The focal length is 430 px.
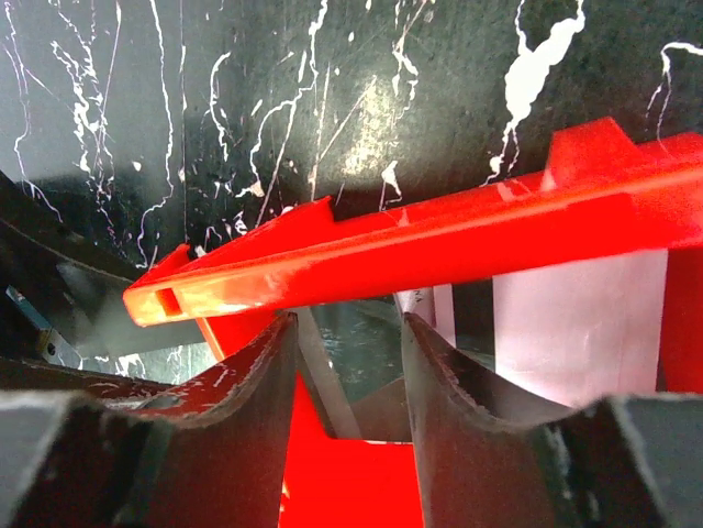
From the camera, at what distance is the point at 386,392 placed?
0.607 feet

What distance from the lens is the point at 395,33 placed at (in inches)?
5.13

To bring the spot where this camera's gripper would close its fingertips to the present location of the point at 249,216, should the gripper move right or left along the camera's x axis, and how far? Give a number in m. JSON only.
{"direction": "left", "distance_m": 0.043}

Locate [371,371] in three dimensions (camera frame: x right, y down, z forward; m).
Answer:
(0.007, 0.044, 0.184)

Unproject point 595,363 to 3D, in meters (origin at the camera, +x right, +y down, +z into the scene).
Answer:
(0.078, 0.031, 0.139)

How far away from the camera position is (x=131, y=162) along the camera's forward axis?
0.20m

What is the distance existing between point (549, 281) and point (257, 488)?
0.341ft

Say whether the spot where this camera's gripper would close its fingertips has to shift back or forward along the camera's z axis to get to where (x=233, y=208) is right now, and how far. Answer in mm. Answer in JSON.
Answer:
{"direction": "forward", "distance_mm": 34}

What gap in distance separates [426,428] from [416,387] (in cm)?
1.7

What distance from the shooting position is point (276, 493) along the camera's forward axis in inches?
3.88

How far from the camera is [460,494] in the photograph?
0.07 metres

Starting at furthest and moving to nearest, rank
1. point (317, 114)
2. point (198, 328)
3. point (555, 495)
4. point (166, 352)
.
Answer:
1. point (166, 352)
2. point (198, 328)
3. point (317, 114)
4. point (555, 495)

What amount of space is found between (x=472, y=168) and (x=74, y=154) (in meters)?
0.19

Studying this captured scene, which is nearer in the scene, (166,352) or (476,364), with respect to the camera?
(476,364)

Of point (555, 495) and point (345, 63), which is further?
point (345, 63)

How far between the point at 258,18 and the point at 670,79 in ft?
0.41

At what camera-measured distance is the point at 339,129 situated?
0.15 m

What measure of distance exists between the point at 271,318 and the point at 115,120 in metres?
0.12

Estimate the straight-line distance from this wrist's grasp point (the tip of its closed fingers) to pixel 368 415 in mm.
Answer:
64

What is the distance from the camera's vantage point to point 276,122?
0.16 metres

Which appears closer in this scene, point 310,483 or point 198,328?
point 310,483

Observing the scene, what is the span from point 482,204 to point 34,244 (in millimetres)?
157

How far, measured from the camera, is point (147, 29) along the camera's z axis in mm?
166

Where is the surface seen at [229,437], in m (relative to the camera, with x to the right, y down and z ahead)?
(-0.019, 0.025, 0.063)

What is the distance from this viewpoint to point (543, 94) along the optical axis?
12.1cm

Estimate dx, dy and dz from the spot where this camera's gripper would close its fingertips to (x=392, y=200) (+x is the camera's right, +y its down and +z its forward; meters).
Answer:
(0.015, -0.043, 0.003)

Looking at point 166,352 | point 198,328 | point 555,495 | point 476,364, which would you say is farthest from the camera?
point 166,352
